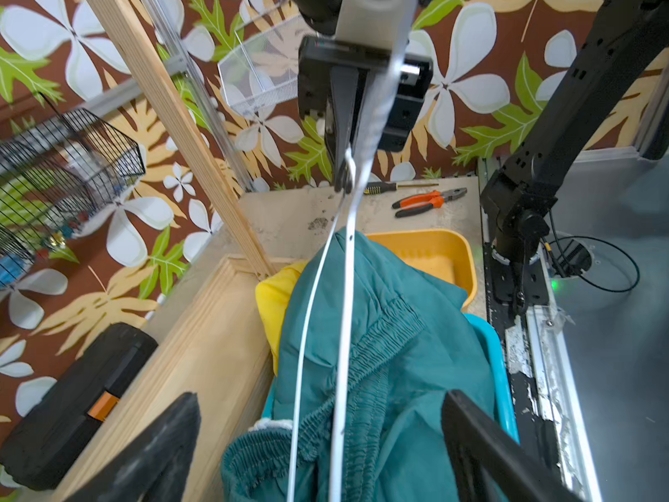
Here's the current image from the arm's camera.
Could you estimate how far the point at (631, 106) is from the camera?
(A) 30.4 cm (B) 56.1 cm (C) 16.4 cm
(B)

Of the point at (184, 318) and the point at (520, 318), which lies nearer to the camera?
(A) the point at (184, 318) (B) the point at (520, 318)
(B)

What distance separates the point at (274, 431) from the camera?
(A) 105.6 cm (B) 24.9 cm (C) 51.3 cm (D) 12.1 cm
(B)

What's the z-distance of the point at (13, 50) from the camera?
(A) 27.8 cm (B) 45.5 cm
(B)

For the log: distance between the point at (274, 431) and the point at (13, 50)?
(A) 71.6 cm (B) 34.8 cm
(A)

